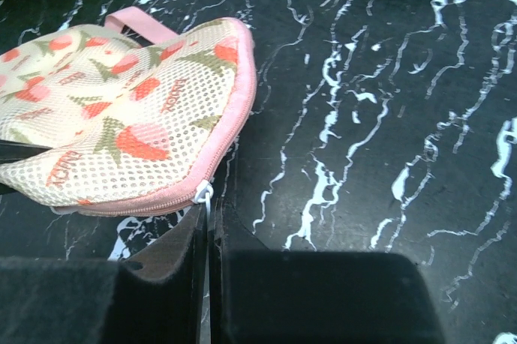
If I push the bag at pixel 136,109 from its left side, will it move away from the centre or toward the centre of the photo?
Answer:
toward the centre
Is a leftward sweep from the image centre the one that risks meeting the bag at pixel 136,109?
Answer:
yes
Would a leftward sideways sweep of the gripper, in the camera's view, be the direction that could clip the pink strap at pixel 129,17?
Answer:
yes
